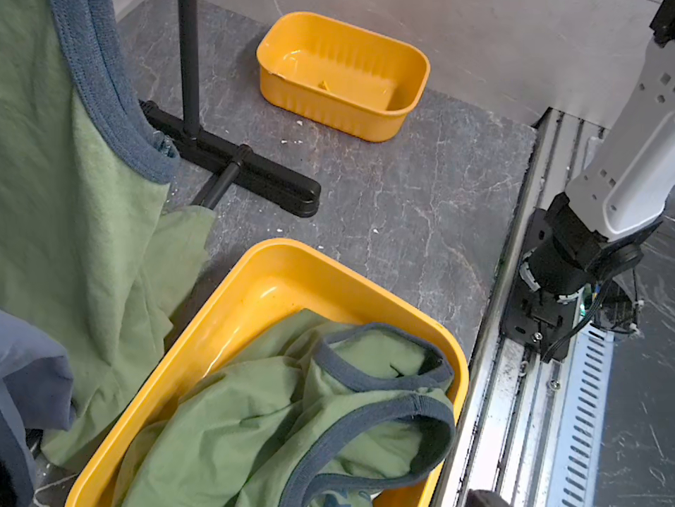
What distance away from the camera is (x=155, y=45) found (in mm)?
762

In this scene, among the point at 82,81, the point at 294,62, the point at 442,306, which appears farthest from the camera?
the point at 294,62

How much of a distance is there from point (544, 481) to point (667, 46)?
37.0 centimetres

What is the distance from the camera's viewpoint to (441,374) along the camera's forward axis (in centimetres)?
47.6

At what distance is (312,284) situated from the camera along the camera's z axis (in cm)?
54.1

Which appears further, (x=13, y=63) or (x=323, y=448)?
(x=323, y=448)

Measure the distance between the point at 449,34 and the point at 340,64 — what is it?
0.581 ft

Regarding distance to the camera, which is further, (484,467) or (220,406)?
(484,467)

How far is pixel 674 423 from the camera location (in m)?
0.597

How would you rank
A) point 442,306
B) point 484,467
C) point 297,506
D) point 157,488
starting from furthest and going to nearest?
point 442,306 > point 484,467 > point 297,506 > point 157,488

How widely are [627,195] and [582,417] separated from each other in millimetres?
226

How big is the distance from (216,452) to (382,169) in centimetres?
45.0

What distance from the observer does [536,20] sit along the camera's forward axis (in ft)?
2.563

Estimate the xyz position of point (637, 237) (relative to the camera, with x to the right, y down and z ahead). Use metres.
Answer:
(0.283, -0.014, 0.551)

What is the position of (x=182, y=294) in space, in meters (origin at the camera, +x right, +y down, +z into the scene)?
(-0.180, 0.044, 0.515)

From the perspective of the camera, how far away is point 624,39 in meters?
0.763

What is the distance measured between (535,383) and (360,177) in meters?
0.317

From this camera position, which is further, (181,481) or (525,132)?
(525,132)

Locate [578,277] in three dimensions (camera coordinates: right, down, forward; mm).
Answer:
(254, 26, 606)

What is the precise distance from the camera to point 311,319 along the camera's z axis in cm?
52.8

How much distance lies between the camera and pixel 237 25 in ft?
2.734

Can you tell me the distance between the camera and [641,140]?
0.453 meters

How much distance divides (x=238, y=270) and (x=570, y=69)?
609 mm
